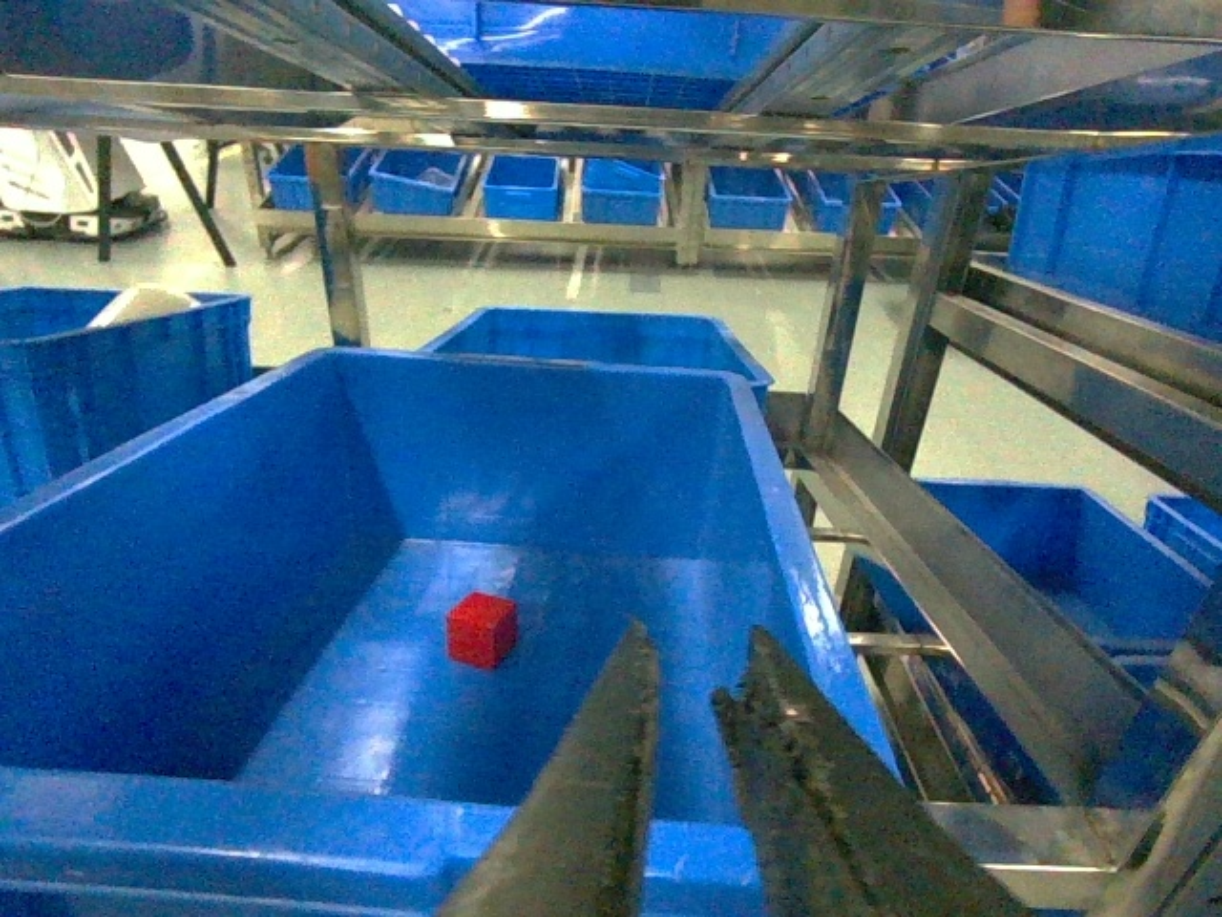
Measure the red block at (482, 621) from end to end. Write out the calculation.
Real size ≈ 4.9 cm
Edges: (482, 595), (482, 667)
Size in pixels = 667 - 595 = 72 px
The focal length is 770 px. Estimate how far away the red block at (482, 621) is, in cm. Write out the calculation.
Depth = focal length · real size / size in pixels = 770 · 4.9 / 72 = 52.4 cm
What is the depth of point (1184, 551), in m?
1.198
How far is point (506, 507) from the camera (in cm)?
66.9
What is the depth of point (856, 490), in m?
0.951
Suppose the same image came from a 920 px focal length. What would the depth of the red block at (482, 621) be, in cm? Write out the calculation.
Depth = focal length · real size / size in pixels = 920 · 4.9 / 72 = 62.6 cm
